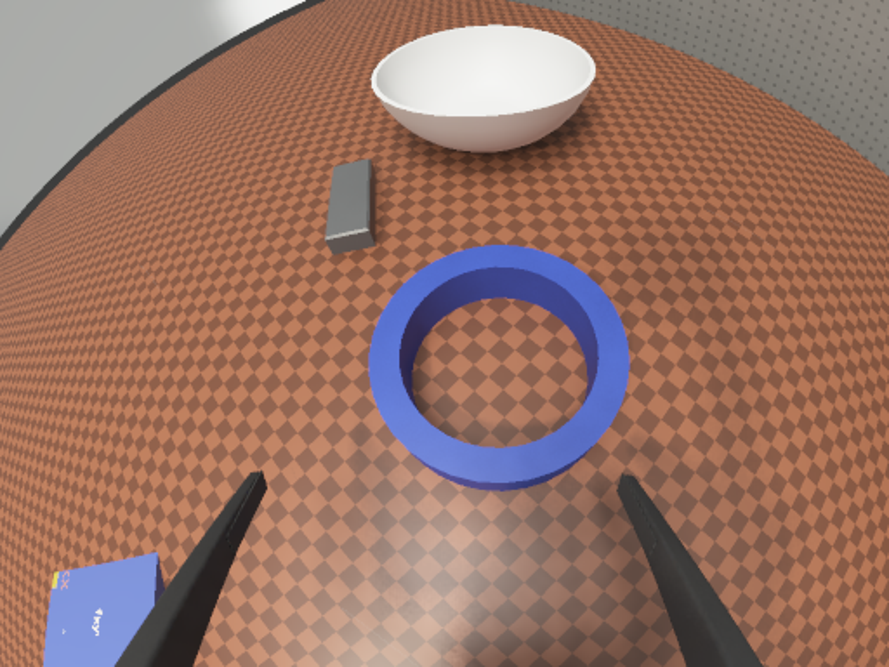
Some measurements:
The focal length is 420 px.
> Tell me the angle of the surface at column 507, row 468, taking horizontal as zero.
0 deg
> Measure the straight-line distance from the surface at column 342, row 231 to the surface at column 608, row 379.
148 mm
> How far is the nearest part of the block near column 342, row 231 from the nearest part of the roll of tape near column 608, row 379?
47 mm
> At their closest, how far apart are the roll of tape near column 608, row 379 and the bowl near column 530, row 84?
68 mm
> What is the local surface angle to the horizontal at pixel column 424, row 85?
52 deg
